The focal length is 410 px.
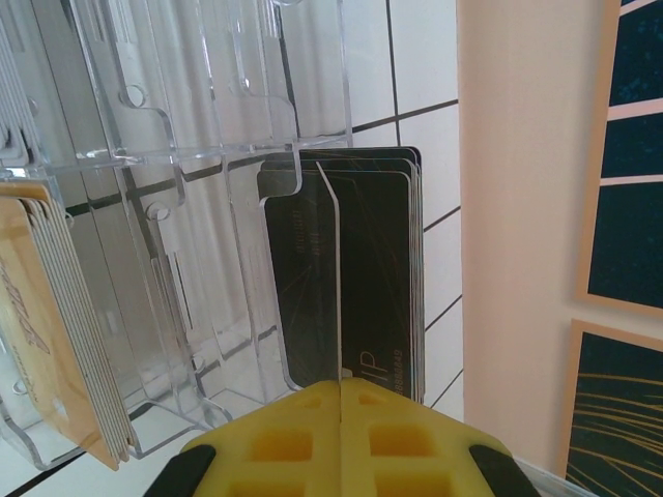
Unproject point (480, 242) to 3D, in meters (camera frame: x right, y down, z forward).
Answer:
(0.155, -0.011, 0.424)

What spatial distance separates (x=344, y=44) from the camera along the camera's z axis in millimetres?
249

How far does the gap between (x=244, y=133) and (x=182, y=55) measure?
4.5 centimetres

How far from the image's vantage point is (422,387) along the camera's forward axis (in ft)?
0.439

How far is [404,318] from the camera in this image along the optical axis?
0.404 ft

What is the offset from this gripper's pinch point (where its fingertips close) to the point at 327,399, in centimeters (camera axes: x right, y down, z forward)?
(-0.3, -0.6, -1.3)

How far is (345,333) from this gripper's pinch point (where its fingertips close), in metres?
0.045

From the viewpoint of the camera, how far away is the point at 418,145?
0.329 meters

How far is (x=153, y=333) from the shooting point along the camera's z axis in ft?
0.629

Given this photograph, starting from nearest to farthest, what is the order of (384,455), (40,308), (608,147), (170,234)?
(384,455) → (40,308) → (170,234) → (608,147)

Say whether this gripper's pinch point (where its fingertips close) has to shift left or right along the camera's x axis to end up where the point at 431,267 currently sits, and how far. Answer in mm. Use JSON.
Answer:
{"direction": "right", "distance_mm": 91}

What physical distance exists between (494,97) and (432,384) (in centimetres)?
28.5

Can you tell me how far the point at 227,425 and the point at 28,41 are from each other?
0.150 meters

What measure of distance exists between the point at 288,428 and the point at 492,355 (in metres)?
0.452

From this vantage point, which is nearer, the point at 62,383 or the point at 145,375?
the point at 62,383

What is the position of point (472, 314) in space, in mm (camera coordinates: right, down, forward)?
(160, 69, 461)

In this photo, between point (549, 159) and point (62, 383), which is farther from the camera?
point (549, 159)

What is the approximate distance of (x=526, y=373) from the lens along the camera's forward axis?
0.452 metres

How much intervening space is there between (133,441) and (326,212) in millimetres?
97

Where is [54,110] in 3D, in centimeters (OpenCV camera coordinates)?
(-10.1, -5.2, 14.8)

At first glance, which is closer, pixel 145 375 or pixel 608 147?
pixel 145 375

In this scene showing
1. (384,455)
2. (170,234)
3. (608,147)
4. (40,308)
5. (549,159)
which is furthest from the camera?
(549,159)

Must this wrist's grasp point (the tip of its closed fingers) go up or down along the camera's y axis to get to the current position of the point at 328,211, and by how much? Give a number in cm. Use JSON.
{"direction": "up", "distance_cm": 4.7}

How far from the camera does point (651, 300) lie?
1.143 ft

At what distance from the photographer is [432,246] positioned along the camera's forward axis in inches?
14.73

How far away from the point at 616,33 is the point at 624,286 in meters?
0.206

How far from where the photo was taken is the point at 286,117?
8.95 inches
